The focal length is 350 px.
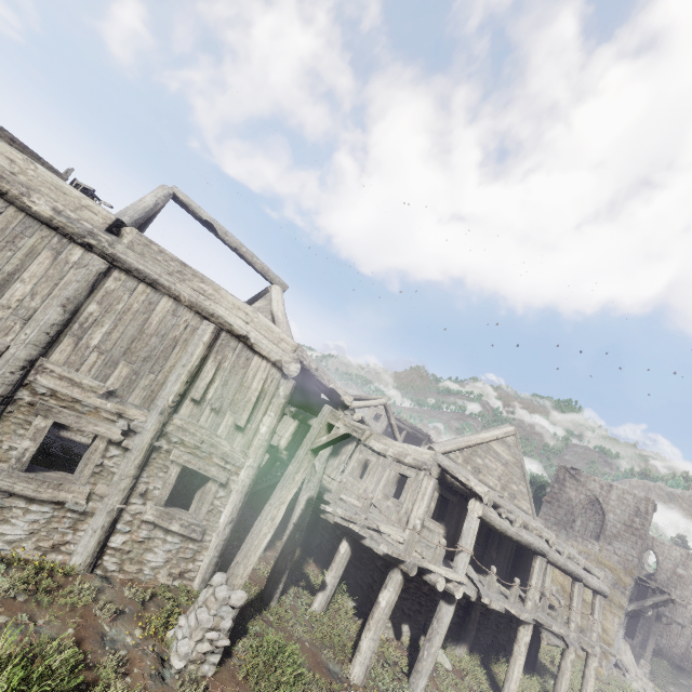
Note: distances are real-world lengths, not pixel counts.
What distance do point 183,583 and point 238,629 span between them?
4.96 feet

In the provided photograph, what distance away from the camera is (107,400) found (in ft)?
21.7

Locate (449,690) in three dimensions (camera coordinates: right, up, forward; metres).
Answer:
(2.97, -9.89, 9.94)

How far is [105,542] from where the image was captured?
653 centimetres

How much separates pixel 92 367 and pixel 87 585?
374 centimetres

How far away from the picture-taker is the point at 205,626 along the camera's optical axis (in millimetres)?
5707

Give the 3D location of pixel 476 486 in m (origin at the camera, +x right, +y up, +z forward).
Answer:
(4.18, -4.49, 11.10)

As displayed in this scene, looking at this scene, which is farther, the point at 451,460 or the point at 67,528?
the point at 451,460

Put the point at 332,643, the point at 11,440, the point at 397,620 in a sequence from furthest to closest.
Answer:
the point at 397,620 → the point at 332,643 → the point at 11,440

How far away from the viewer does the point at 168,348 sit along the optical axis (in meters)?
7.25

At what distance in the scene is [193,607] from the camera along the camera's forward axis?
6.11 metres

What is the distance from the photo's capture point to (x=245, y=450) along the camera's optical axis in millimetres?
8250

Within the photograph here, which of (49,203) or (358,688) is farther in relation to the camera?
(358,688)

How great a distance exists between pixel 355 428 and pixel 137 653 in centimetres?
483

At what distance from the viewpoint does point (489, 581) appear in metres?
10.7

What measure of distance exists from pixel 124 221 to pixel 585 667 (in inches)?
925

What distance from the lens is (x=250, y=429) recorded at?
329 inches

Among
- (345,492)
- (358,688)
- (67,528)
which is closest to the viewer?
(67,528)

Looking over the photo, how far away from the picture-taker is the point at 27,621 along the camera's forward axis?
4836mm

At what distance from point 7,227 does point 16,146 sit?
5.02 feet

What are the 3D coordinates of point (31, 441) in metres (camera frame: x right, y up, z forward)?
(-5.37, -1.63, 5.91)

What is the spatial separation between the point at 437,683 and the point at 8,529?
38.2ft
